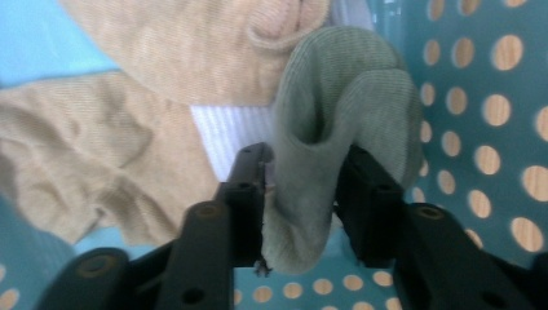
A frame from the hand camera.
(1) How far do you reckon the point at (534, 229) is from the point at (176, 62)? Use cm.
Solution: It comes to 11.9 cm.
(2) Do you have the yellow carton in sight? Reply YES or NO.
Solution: NO
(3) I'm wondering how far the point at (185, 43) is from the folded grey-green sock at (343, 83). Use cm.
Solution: Looks like 5.7 cm.
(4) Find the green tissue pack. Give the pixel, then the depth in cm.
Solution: The camera can't see the green tissue pack from here.
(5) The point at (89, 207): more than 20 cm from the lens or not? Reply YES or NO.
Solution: NO
